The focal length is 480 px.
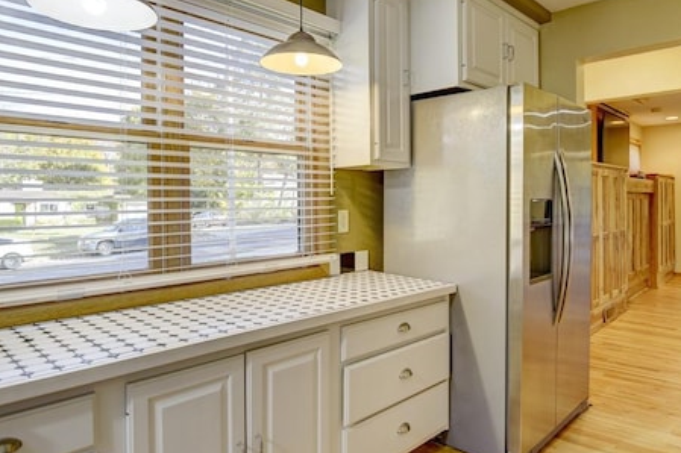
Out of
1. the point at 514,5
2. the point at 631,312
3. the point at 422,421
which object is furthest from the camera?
the point at 631,312

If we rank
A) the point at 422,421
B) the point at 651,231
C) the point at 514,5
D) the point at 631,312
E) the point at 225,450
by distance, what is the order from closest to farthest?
the point at 225,450
the point at 422,421
the point at 514,5
the point at 631,312
the point at 651,231

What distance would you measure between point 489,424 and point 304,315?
1.23 metres

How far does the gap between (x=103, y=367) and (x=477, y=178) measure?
69.0 inches

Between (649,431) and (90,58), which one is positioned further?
(649,431)

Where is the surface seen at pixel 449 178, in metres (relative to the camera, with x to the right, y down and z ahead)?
(0.58, -0.26, 2.48)

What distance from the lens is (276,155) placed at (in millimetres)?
2464

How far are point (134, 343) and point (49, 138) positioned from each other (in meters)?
0.85

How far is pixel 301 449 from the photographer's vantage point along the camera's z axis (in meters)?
1.85

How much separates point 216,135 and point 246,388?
44.5 inches

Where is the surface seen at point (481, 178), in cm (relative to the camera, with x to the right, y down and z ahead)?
(70, -24, 233)

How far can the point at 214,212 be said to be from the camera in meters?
2.25

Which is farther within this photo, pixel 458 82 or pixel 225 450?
pixel 458 82

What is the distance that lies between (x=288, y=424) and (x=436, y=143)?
5.06 feet

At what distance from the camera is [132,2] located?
1484 mm

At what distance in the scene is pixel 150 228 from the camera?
2104 mm

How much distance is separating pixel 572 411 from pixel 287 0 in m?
2.76

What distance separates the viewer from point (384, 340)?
2138mm

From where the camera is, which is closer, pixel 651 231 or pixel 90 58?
pixel 90 58

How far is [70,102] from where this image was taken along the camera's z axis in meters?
1.87

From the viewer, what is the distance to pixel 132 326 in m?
1.75

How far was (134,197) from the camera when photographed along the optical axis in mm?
2024

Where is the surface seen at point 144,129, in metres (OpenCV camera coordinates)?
(-0.79, -0.40, 2.04)
